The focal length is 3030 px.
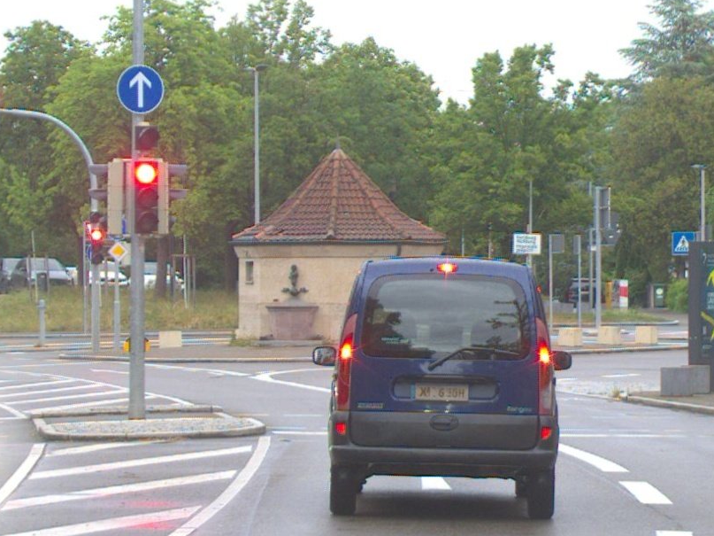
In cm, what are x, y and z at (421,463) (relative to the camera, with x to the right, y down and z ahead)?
(44, 133, 2081)

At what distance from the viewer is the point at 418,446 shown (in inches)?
818

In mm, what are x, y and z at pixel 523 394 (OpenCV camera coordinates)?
(1143, 861, 20788)

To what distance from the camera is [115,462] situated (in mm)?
28397

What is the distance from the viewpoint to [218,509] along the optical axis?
21.9 meters

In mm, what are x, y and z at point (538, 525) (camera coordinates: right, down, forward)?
(1230, 1734, 20517)

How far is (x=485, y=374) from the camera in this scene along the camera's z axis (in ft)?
68.1

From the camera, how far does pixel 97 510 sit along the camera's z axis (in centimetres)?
2218

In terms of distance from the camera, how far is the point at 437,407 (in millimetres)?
20764

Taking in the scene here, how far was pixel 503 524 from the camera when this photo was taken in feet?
68.1

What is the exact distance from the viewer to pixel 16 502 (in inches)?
914

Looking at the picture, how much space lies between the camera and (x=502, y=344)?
2080cm
